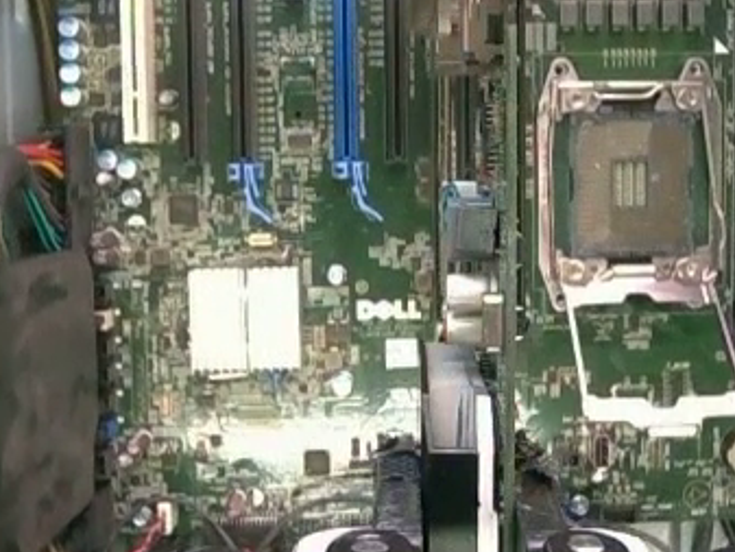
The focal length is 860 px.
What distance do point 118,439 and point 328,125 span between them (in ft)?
0.510

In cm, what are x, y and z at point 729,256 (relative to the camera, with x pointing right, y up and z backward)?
(15.0, 0.8, -34.7)

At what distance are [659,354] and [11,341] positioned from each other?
0.806 ft

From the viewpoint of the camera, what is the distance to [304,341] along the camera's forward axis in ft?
1.173

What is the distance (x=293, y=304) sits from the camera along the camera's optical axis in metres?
0.349

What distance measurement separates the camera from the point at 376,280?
35.4 cm

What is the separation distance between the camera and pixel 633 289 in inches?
13.39

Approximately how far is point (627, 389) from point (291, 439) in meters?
0.141

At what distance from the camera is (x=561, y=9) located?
13.11 inches

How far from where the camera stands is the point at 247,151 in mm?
348

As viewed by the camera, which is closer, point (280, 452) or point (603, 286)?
point (603, 286)

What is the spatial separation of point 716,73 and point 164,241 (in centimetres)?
23.6

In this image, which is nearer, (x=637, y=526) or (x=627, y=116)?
(x=627, y=116)

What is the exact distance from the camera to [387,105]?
1.116 ft

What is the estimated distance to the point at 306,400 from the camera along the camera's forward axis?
0.361 m

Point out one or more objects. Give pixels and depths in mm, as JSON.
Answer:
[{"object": "gpu", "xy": [461, 433], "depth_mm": 136}, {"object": "open processor socket", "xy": [627, 173], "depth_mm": 343}, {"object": "green motherboard", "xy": [293, 424], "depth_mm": 362}]

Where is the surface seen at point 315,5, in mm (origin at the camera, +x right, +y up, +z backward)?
(-21, 109, -340)
